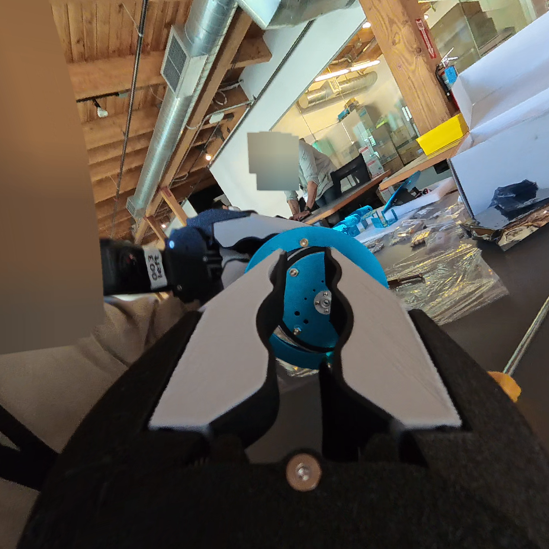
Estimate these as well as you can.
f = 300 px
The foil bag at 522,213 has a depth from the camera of 0.26 m.
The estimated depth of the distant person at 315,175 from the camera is 2.81 m.
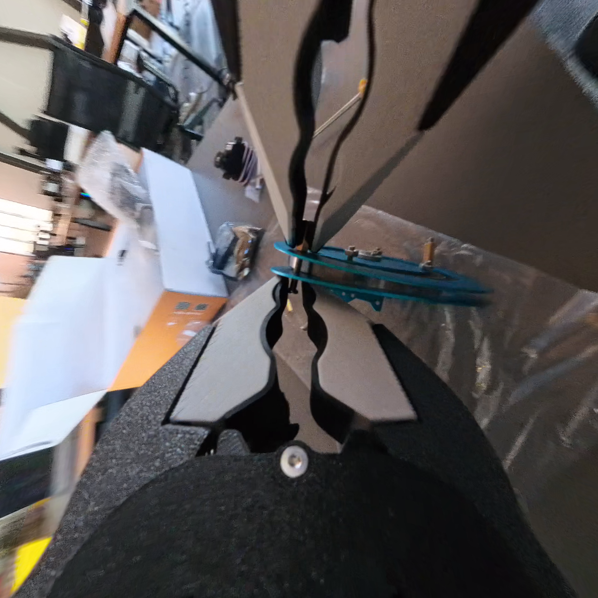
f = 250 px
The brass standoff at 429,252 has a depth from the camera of 0.17 m.
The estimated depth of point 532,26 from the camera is 0.16 m.
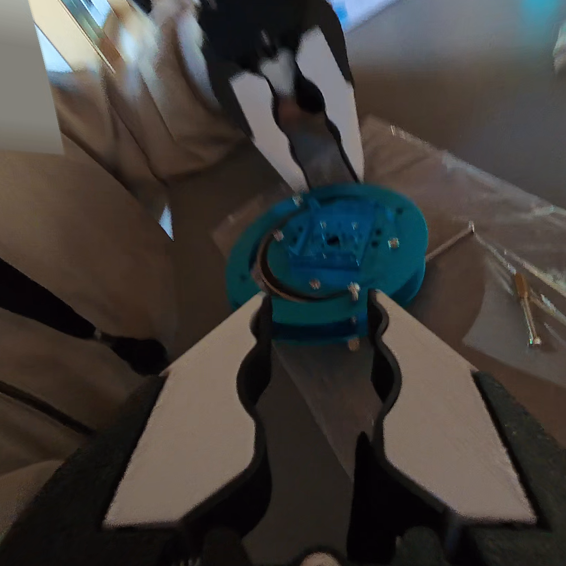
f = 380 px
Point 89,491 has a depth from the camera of 0.07 m.
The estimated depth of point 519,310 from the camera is 0.17 m.
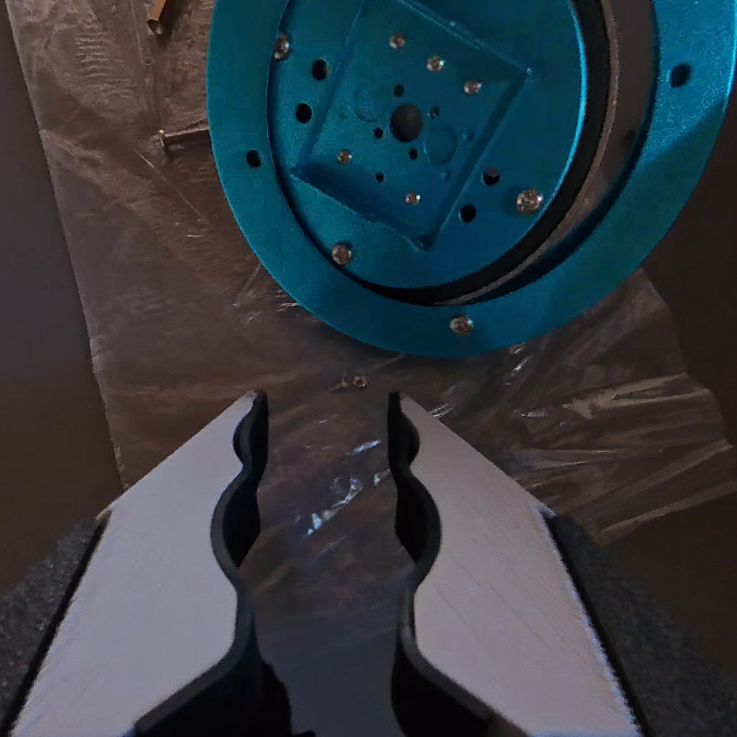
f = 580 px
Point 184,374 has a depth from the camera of 0.18 m.
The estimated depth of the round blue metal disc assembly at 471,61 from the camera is 0.14 m.
